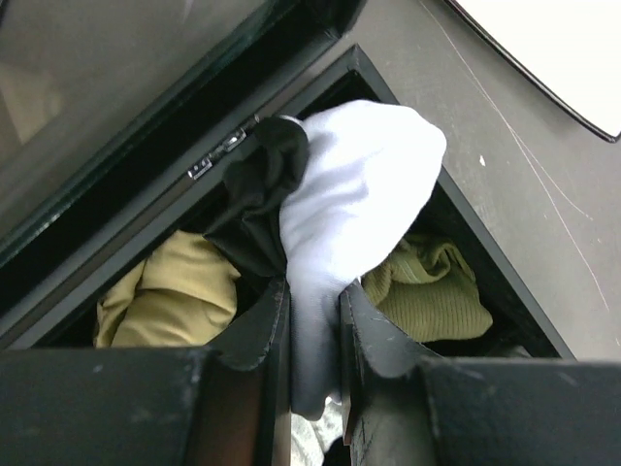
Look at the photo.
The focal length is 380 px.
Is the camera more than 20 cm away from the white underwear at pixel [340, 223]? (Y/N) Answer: N
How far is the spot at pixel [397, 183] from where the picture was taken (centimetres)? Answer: 12.4 cm
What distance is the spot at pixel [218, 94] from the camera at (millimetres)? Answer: 130 mm
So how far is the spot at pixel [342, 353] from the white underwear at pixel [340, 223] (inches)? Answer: 1.6 in
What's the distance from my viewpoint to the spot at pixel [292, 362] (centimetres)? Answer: 11.7 cm
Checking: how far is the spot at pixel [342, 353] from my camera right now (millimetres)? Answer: 113 mm
